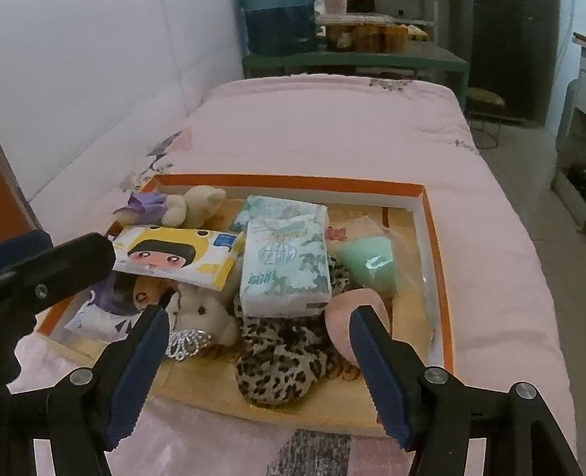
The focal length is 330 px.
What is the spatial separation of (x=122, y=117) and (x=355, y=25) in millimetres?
891

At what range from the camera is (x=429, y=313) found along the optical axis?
229 mm

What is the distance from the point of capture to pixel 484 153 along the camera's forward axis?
152.2 centimetres

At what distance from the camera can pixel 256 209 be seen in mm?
293

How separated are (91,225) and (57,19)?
10.94 inches

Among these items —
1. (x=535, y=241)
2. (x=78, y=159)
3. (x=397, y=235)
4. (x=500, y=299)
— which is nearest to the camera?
(x=500, y=299)

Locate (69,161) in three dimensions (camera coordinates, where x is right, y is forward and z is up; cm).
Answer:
(-28.4, 33.9, 9.7)

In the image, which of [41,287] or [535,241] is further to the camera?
[535,241]

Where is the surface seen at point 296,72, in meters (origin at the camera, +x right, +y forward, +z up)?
(0.024, 1.076, 0.594)

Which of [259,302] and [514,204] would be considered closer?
[259,302]

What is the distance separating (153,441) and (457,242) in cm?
30.8

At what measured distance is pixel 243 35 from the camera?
3.373 ft

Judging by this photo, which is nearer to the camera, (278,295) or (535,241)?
(278,295)

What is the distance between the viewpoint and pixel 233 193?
1.148ft

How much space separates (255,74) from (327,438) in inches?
46.11

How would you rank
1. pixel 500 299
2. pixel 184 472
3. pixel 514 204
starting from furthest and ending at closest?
pixel 514 204, pixel 500 299, pixel 184 472

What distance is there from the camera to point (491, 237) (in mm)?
297

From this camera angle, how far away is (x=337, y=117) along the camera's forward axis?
0.526 meters

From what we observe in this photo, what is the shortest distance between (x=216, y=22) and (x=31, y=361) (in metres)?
0.919

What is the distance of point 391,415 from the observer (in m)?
0.076

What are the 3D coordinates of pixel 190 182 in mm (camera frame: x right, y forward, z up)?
(-115, 353, 63)

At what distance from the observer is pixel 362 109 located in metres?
0.545

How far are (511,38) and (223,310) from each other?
2.328m
